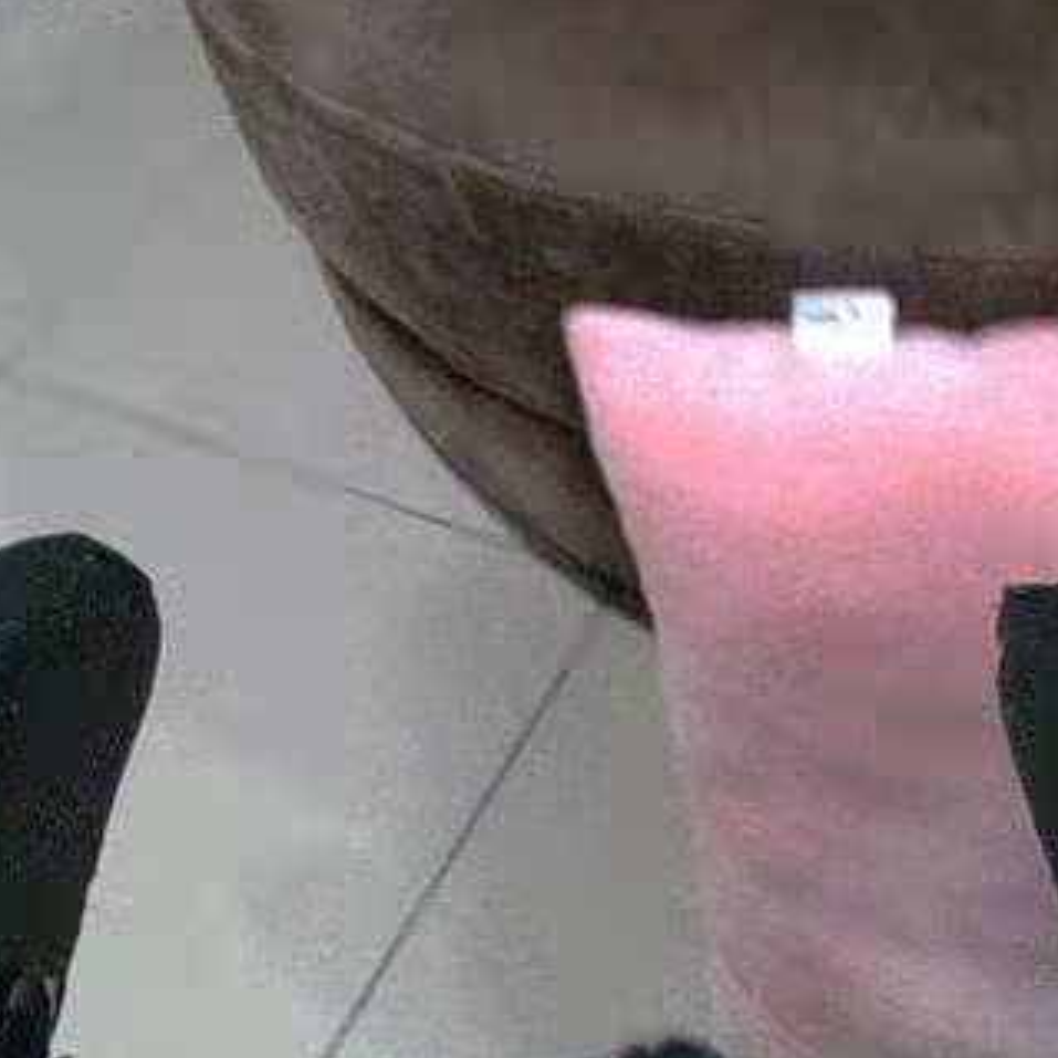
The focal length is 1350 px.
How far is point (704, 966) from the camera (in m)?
0.646
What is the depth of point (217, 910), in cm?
73.6
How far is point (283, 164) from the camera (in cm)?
66.1
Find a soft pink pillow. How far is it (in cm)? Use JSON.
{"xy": [830, 512], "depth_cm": 40.4}
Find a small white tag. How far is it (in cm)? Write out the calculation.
Location: (830, 320)
Opposite edges: (794, 323), (897, 323)
Size in the image = 897 - 794 = 103 px
True size ≈ 3.0 cm
Depth = focal length · true size / size in the image = 1350 · 3.0 / 103 = 39.3 cm
